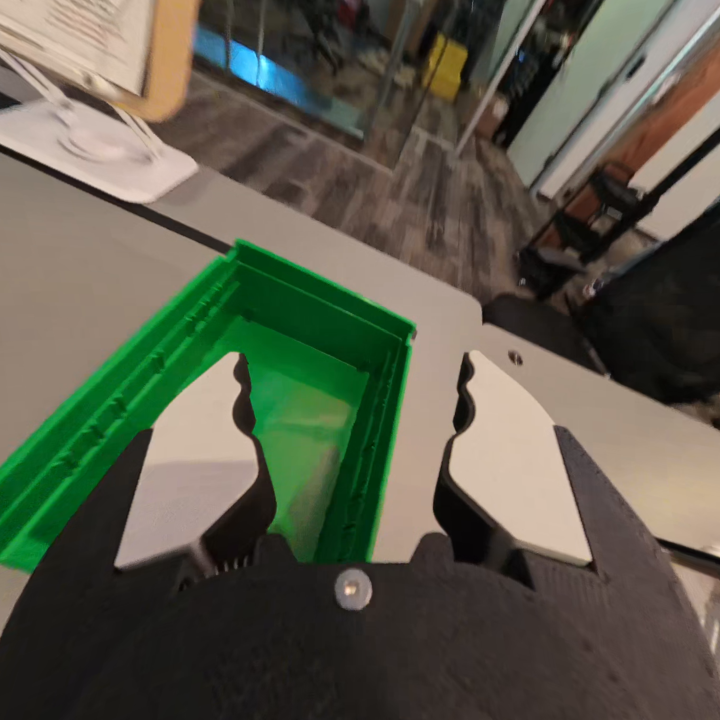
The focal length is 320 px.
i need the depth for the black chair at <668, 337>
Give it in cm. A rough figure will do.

approximately 100 centimetres

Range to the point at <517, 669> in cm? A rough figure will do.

approximately 4 centimetres

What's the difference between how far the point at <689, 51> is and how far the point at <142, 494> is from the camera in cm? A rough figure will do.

approximately 286 centimetres

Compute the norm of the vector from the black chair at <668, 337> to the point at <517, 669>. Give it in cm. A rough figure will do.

approximately 135 centimetres

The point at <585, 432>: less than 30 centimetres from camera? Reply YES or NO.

NO

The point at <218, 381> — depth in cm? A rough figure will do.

approximately 11 centimetres

